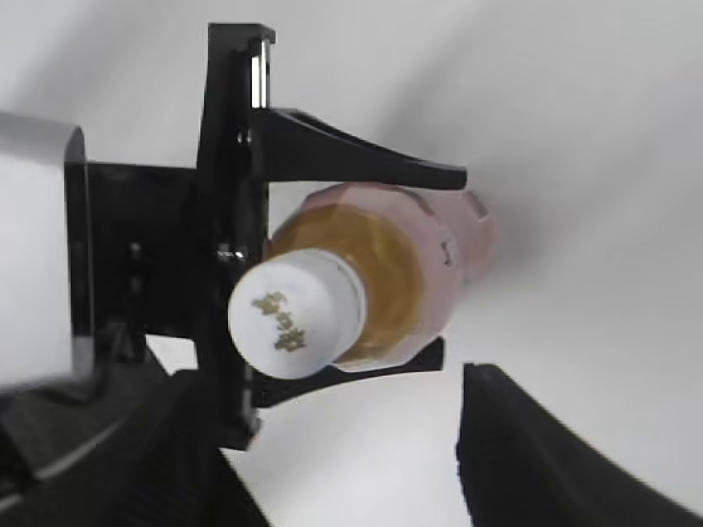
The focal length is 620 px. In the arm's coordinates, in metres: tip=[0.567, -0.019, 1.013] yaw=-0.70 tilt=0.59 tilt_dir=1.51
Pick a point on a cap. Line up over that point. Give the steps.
Cap: at (297, 314)
Going straight down, the gripper lands at: (442, 358)
Error right in the picture ~ -0.013 m
Error up in the picture ~ 0.019 m
Picture right, in the arm's axes = (cos(yaw), sin(yaw)) = (cos(-0.70), sin(-0.70)) = (0.765, -0.644)
Picture up, in the arm's axes = (-sin(yaw), cos(yaw)) = (0.644, 0.765)
Move = error right * picture right + error up * picture up = -0.013 * (0.765, -0.644) + 0.019 * (0.644, 0.765) = (0.002, 0.023) m
Goal = tip + move = (0.567, -0.019) + (0.002, 0.023) = (0.569, 0.004) m
Distance to move = sqrt(0.002**2 + 0.023**2) = 0.023 m
Lined up already (within 0.02 m)? 0.023 >= 0.02, so no
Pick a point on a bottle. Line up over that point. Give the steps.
Bottle: at (401, 271)
Going straight down, the gripper lands at: (442, 358)
Error right in the picture ~ 0.001 m
Error up in the picture ~ 0.030 m
Picture right, in the arm's axes = (cos(yaw), sin(yaw)) = (cos(-0.70), sin(-0.70)) = (0.765, -0.644)
Picture up, in the arm's axes = (-sin(yaw), cos(yaw)) = (0.644, 0.765)
Move = error right * picture right + error up * picture up = 0.001 * (0.765, -0.644) + 0.030 * (0.644, 0.765) = (0.020, 0.022) m
Goal = tip + move = (0.567, -0.019) + (0.020, 0.022) = (0.587, 0.003) m
Distance to move = sqrt(0.020**2 + 0.022**2) = 0.030 m
Lined up already (within 0.02 m)? 0.030 >= 0.02, so no
